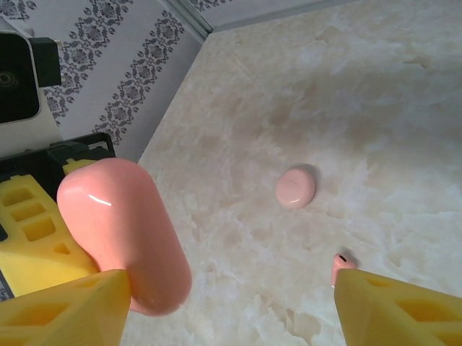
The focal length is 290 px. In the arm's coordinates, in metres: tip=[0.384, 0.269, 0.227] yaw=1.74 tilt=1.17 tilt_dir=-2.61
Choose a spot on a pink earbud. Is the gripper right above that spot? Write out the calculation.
Pink earbud: at (342, 262)
Spot straight below the gripper: (399, 330)
Gap right in the picture ≈ -0.030 m
Gap up in the picture ≈ 0.059 m
Picture right, in the arm's axes = (cos(yaw), sin(yaw)) = (cos(1.74), sin(1.74)) = (-0.168, 0.986)
Picture up, in the arm's axes = (-sin(yaw), cos(yaw)) = (-0.986, -0.168)
Move = gap right × picture right + gap up × picture up = -0.030 × (-0.168, 0.986) + 0.059 × (-0.986, -0.168) = (-0.053, -0.039) m
Target = tip + move = (0.384, 0.269) + (-0.053, -0.039) = (0.331, 0.230) m
Length of the move = √((-0.053)² + (-0.039)²) = 0.066 m
Lined up (within 0.02 m)? 0.066 ≥ 0.02, so no
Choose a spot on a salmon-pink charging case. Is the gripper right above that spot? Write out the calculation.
Salmon-pink charging case: at (112, 210)
Spot straight below the gripper: (399, 330)
Gap right in the picture ≈ -0.017 m
Gap up in the picture ≈ 0.017 m
Picture right, in the arm's axes = (cos(yaw), sin(yaw)) = (cos(1.74), sin(1.74)) = (-0.168, 0.986)
Picture up, in the arm's axes = (-sin(yaw), cos(yaw)) = (-0.986, -0.168)
Move = gap right × picture right + gap up × picture up = -0.017 × (-0.168, 0.986) + 0.017 × (-0.986, -0.168) = (-0.014, -0.020) m
Target = tip + move = (0.384, 0.269) + (-0.014, -0.020) = (0.370, 0.249) m
Length of the move = √((-0.014)² + (-0.020)²) = 0.024 m
Lined up (within 0.02 m)? 0.024 ≥ 0.02, so no
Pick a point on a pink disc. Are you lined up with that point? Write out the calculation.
Pink disc: at (296, 189)
Spot straight below the gripper: (399, 330)
Gap right in the picture ≈ -0.060 m
Gap up in the picture ≈ 0.147 m
Picture right, in the arm's axes = (cos(yaw), sin(yaw)) = (cos(1.74), sin(1.74)) = (-0.168, 0.986)
Picture up, in the arm's axes = (-sin(yaw), cos(yaw)) = (-0.986, -0.168)
Move = gap right × picture right + gap up × picture up = -0.060 × (-0.168, 0.986) + 0.147 × (-0.986, -0.168) = (-0.135, -0.084) m
Target = tip + move = (0.384, 0.269) + (-0.135, -0.084) = (0.249, 0.185) m
Length of the move = √((-0.135)² + (-0.084)²) = 0.159 m
Lined up (within 0.02 m)? 0.159 ≥ 0.02, so no
